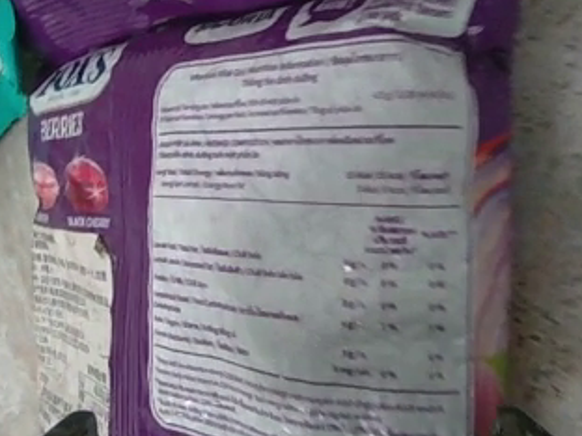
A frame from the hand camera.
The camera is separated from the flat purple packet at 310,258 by 3.9 inches.
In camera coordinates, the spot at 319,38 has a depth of 3.9 inches.
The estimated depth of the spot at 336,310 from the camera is 3.9 inches.
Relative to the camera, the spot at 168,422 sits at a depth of 4.8 inches.
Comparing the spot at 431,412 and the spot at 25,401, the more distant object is the spot at 25,401.
